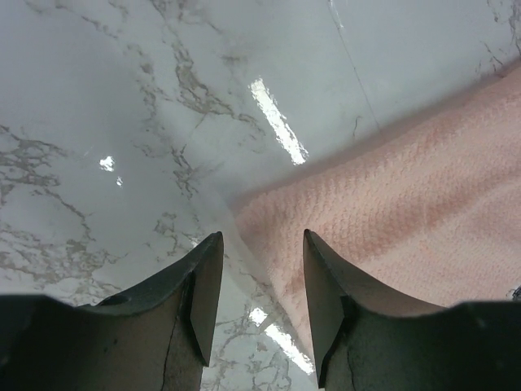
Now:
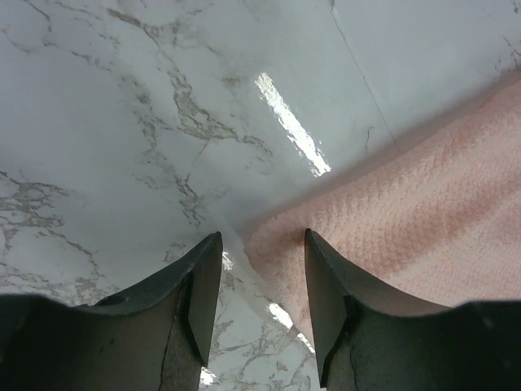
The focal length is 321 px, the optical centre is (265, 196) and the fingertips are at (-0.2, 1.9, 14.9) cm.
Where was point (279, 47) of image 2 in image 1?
[278, 33]
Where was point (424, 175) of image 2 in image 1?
[408, 161]
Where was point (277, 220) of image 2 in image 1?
[268, 196]
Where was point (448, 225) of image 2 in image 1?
[428, 215]
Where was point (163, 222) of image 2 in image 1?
[156, 191]
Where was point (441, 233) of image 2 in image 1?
[421, 222]
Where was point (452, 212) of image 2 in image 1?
[432, 203]
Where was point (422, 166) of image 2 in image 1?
[406, 152]
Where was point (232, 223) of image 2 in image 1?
[223, 197]
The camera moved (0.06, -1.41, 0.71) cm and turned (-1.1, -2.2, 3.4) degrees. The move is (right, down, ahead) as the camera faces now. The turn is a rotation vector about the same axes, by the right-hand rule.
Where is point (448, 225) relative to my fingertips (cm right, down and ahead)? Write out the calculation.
Same point in image 1: (428, 215)
Lens distortion: small
Corrected for the turn = (428, 215) rotated by (1.1, 2.2, -3.4) degrees = (444, 199)
Shift in y = 199 - 225 = -26 px
Pixels from centre = 199 - 196 = 3 px
Depth = (focal length * move down - pixels from centre * move ahead) / shift = (321 * (-1.41) - 3 * 0.71) / (-26) = (-452.61 - 2.13) / (-26) = -454.74 / (-26) = 17.5 cm
Right of the camera = (x - centre x) * depth / focal length = (448 - 265) * 17.5 / 321 = 10.0 cm
Down from the camera = (y - centre y) * depth / focal length = (225 - 196) * 17.5 / 321 = 1.6 cm
From the fingertips = (right, down, depth) - fingertips = (10.0, 1.6, 17.5) - (-0.2, 1.9, 14.9) = (10.2, -0.3, 2.6) cm
If I closed now, would that point be between the fingertips? no
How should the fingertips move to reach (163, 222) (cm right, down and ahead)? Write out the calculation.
Same point in image 1: (156, 191)
Lens distortion: small
Corrected for the turn = (156, 191) rotated by (1.1, 2.2, -3.4) degrees = (169, 191)
Shift in y = 191 - 222 = -31 px
Pixels from centre = 191 - 196 = -5 px
Depth = (focal length * move down - pixels from centre * move ahead) / shift = (321 * (-1.41) - (-5) * 0.71) / (-31) = (-452.61 - (-3.55)) / (-31) = -449.06 / (-31) = 14.5 cm
Right of the camera = (x - centre x) * depth / focal length = (163 - 265) * 14.5 / 321 = -4.6 cm
Down from the camera = (y - centre y) * depth / focal length = (222 - 196) * 14.5 / 321 = 1.2 cm
From the fingertips = (right, down, depth) - fingertips = (-4.6, 1.2, 14.5) - (-0.2, 1.9, 14.9) = (-4.4, -0.7, -0.4) cm
If I closed now, would that point be between the fingertips? maybe
